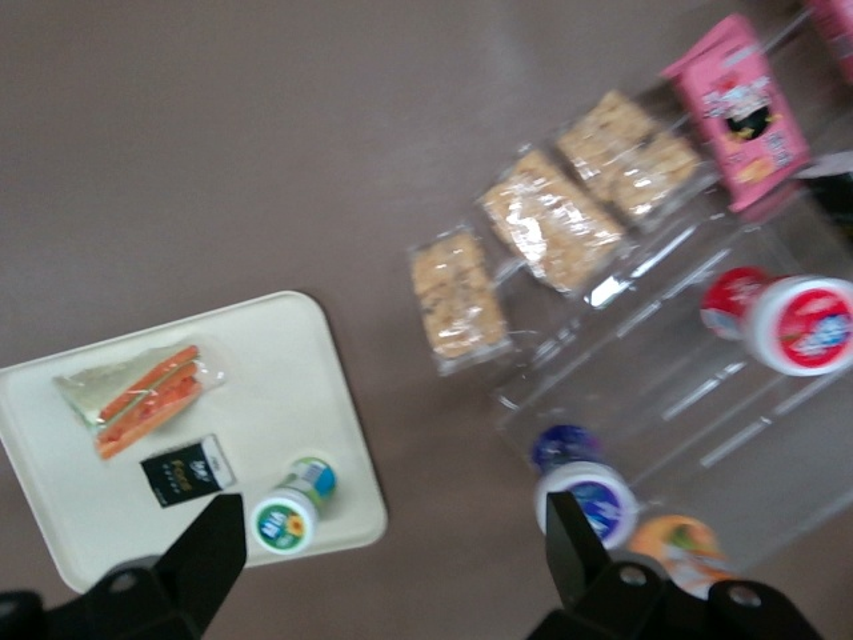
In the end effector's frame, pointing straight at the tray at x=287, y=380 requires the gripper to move down.
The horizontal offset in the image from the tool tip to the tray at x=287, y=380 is 0.13 m to the left.
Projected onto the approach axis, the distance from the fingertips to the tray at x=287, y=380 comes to 0.34 m.
